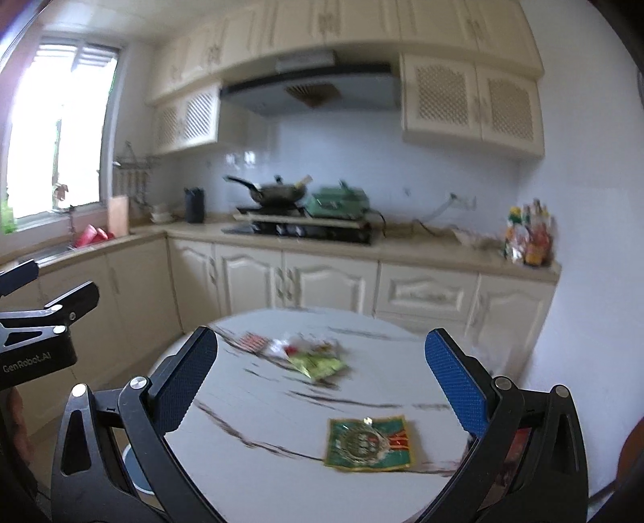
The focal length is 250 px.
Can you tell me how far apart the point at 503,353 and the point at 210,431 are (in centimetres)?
114.5

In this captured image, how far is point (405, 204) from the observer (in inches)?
53.96

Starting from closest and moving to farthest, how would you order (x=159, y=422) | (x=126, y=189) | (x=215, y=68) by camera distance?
(x=159, y=422), (x=215, y=68), (x=126, y=189)

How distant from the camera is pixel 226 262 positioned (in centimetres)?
116.2

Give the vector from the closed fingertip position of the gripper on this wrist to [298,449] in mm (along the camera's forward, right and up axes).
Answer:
(119, -29, -211)

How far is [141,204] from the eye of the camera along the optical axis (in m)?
1.496

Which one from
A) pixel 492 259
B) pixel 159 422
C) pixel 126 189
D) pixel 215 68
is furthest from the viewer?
pixel 126 189

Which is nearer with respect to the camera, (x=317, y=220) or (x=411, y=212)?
(x=317, y=220)

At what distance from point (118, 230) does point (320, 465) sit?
4.959ft

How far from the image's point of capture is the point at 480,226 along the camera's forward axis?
124.6cm

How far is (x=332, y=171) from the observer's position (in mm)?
1451

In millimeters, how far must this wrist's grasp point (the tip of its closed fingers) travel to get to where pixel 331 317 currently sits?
482

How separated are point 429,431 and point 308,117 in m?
1.627

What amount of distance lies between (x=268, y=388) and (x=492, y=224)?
4.798 ft

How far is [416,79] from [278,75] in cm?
65.0

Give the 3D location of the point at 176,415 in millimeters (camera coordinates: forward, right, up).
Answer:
(62, -50, -55)

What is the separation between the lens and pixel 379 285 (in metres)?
0.956

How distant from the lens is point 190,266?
1.257 meters

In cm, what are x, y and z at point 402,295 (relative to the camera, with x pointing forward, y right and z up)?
(93.7, 32.4, -14.9)

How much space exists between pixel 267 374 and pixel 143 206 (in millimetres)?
1788

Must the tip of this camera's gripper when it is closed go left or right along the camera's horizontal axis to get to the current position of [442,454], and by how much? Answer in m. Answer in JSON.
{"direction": "right", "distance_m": 0.161}

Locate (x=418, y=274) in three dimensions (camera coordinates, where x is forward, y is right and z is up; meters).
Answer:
(0.898, 0.376, -0.066)

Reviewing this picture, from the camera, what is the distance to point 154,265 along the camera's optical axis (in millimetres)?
1185

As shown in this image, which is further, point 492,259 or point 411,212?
point 411,212

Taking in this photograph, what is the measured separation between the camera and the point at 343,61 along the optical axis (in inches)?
39.84

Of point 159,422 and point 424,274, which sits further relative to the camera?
point 424,274

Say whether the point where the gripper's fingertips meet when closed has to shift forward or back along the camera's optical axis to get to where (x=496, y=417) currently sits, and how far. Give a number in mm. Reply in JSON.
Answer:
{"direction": "back", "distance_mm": 82}
